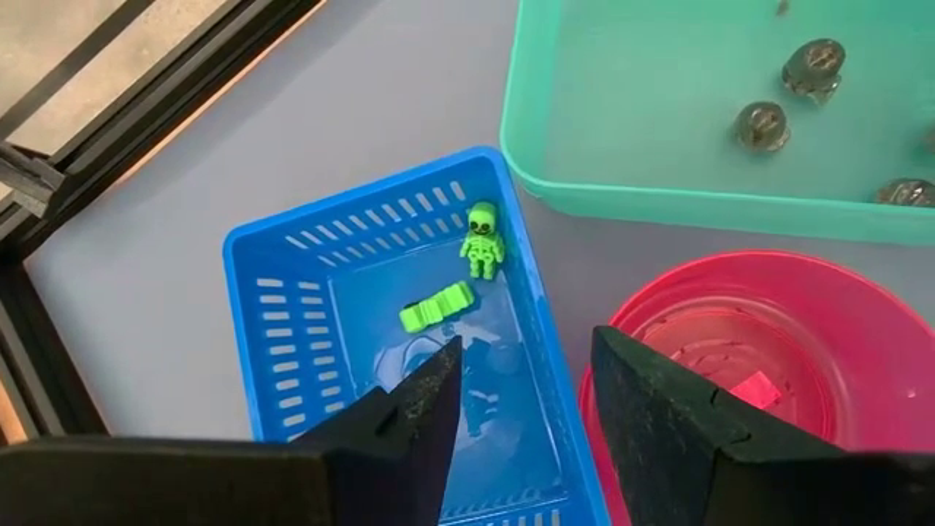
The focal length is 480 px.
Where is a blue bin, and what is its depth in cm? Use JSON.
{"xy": [339, 260], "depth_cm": 21.9}
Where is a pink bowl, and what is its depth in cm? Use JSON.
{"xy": [767, 319], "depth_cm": 18.9}
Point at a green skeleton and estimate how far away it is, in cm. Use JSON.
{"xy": [482, 247], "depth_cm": 19.8}
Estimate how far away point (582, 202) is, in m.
0.178
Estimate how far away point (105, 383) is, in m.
0.248
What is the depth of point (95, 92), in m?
0.255
